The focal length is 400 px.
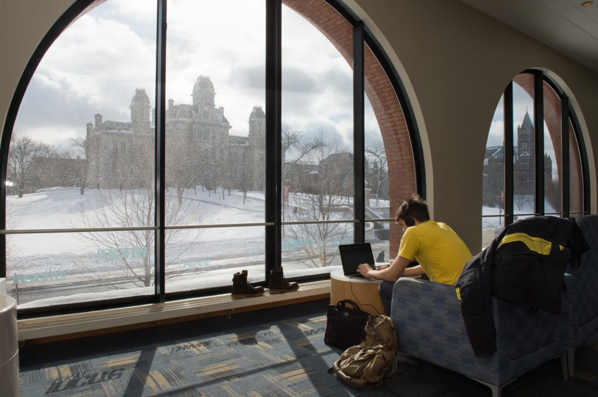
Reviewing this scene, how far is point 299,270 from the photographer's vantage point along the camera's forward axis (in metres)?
4.44

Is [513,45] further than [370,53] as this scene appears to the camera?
Yes

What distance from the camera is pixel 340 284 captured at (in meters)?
3.23

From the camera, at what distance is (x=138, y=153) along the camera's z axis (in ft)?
11.6

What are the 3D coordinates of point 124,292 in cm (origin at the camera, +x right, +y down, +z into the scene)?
(-151, 82, 347)

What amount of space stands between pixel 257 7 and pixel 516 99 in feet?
16.1

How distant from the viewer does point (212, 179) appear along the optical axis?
395 centimetres

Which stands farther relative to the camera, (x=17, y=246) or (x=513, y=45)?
(x=513, y=45)

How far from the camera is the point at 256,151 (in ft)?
13.8

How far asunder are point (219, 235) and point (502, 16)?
5202 millimetres

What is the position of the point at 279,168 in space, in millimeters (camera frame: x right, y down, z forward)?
(-208, -322, 4266)

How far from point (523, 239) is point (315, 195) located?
8.98 ft

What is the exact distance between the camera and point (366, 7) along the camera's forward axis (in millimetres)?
4559

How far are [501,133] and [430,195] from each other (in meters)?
2.38

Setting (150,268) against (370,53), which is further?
(370,53)

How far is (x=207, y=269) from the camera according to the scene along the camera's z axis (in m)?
3.88

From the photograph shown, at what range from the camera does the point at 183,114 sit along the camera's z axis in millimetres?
3773

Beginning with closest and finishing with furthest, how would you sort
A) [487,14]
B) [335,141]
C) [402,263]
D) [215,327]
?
[402,263] → [215,327] → [335,141] → [487,14]

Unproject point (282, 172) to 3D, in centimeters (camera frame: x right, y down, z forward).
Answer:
(-18, -28, 434)

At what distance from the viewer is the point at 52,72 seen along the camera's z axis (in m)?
3.20

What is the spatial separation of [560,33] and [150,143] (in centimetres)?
660

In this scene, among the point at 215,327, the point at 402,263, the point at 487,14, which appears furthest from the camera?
the point at 487,14

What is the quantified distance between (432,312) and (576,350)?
146 cm
